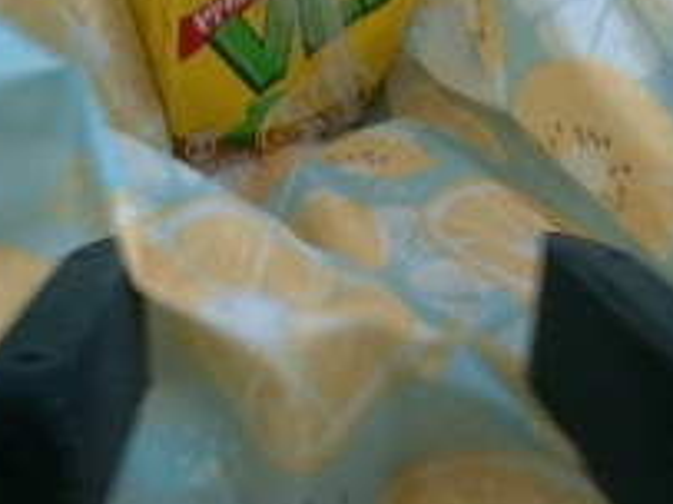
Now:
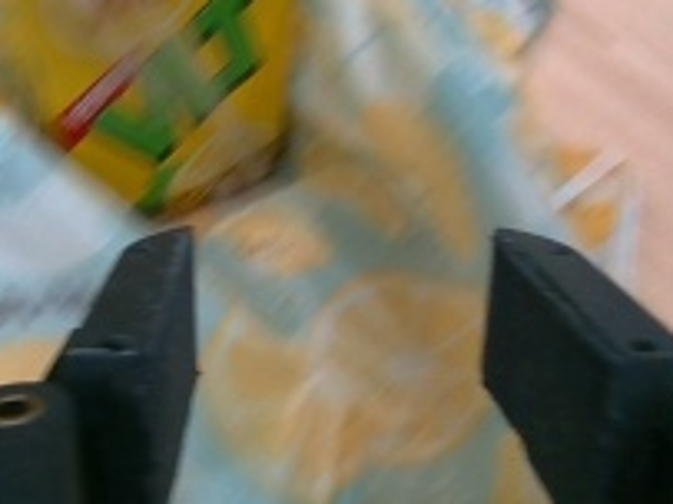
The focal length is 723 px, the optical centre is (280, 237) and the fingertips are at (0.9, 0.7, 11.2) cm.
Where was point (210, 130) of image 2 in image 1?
[317, 65]
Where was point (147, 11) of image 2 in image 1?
out of view
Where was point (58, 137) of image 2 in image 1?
[176, 42]
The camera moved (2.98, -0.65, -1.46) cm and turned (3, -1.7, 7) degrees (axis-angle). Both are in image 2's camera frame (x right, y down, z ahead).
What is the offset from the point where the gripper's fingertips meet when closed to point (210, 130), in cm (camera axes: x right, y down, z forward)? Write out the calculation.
Match in image 1: (317, 65)
Lens distortion: small
Without the rotation = (317, 65) rotated by (-3, 1.7, -7) degrees = (319, 100)
Disparity in x = 319 - 210 = 109 px
Pixels from centre = 319 - 280 = 39 px
Depth = (focal length · move right - pixels from centre · move ahead) / disparity = (723 · 2.98 - 39 · (-1.46)) / 109 = (2154.54 - (-56.94)) / 109 = 2211.48 / 109 = 20.3 cm
Right of the camera = (x - centre x) · depth / focal length = (210 - 280) · 20.3 / 723 = -2.0 cm
Down from the camera = (y - centre y) · depth / focal length = (130 - 237) · 20.3 / 723 = -3.0 cm
Offset = (right, down, depth) - fingertips = (-2.0, -3.0, 20.3) - (0.9, 0.7, 11.2) = (-2.9, -3.7, 9.1) cm
If I closed now, would that point be between the fingertips? no
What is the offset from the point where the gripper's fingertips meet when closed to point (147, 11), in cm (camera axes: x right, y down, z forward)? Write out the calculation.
Match in image 1: out of view, so can't triangulate
Estimated depth ≈ 15.2 cm
Right of the camera = (x - centre x) · depth / focal length = (147 - 280) · 15.2 / 723 = -2.8 cm
Down from the camera = (y - centre y) · depth / focal length = (11 - 237) · 15.2 / 723 = -4.8 cm
Offset = (right, down, depth) - fingertips = (-2.8, -4.8, 15.2) - (0.9, 0.7, 11.2) = (-3.7, -5.5, 4.0) cm
If I closed now, would that point be between the fingertips? no
